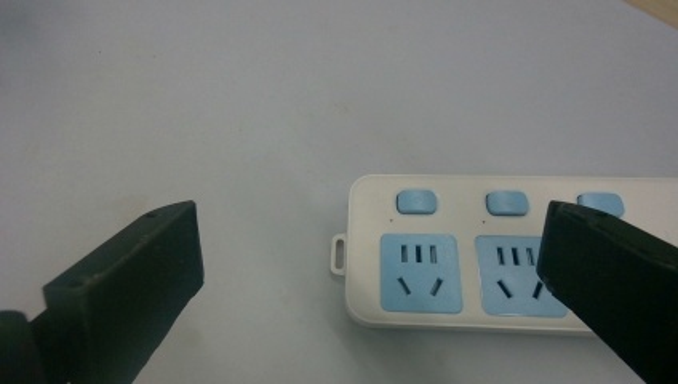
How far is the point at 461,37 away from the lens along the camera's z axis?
9.74 inches

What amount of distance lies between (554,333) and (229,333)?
0.149 m

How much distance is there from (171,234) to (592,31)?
0.974 ft

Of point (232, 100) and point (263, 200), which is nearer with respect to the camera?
point (263, 200)

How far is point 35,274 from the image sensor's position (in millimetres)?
193

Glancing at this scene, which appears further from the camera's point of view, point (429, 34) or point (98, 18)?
point (98, 18)

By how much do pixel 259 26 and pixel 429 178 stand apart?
185 millimetres

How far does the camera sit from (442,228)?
160 mm

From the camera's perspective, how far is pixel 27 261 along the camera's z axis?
0.645 feet

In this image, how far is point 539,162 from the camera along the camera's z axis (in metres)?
0.203

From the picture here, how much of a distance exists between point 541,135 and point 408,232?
116mm

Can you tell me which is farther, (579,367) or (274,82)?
(274,82)

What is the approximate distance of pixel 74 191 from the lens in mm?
214

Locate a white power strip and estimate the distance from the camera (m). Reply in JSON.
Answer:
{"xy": [514, 250], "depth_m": 0.153}

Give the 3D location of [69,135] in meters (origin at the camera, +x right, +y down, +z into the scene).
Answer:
(-0.181, -0.038, 0.233)

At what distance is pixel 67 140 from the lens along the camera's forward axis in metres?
0.231

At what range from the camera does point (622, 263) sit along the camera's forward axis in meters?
0.069

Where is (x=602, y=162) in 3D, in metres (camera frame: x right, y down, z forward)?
(0.153, -0.017, 0.200)
